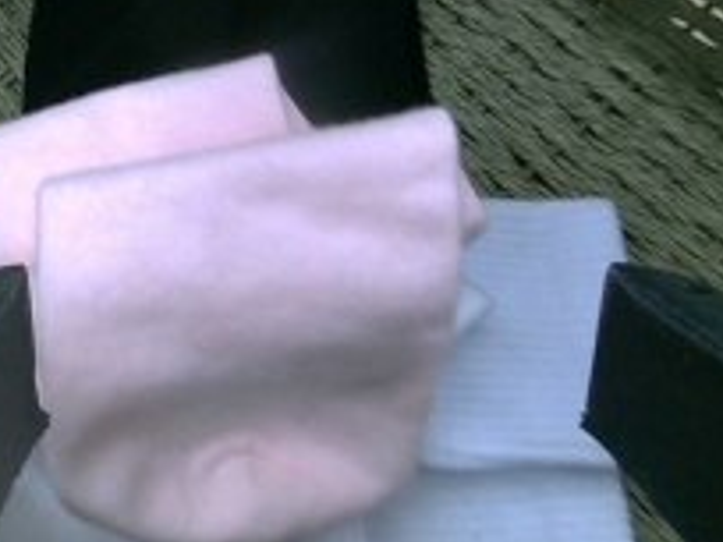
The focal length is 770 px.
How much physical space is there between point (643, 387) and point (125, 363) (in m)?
0.09

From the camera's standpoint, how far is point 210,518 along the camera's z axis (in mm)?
156

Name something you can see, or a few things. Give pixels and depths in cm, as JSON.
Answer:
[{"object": "folded pink sock", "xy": [256, 317], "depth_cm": 14.3}, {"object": "white sock", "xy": [529, 458], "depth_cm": 18.4}]

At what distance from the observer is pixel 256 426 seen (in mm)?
161

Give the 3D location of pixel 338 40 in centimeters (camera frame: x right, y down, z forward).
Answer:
(-0.7, -6.7, 22.5)

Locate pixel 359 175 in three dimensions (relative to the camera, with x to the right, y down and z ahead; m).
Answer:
(-0.001, -0.018, 0.146)

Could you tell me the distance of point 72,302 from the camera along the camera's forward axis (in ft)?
0.44

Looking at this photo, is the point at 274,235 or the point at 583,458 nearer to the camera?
the point at 274,235

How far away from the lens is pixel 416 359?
15.9 cm

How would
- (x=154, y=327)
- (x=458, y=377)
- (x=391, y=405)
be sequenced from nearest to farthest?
1. (x=154, y=327)
2. (x=391, y=405)
3. (x=458, y=377)

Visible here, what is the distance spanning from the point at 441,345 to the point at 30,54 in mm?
156

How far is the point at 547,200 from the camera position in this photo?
211 millimetres

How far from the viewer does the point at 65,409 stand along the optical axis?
13.6 cm

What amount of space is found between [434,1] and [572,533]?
0.512 ft

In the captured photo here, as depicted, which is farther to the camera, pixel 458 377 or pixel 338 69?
pixel 338 69

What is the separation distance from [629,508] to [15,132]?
0.17 m

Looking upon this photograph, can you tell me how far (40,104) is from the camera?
0.708 ft

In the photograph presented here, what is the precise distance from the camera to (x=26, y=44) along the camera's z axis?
229 mm
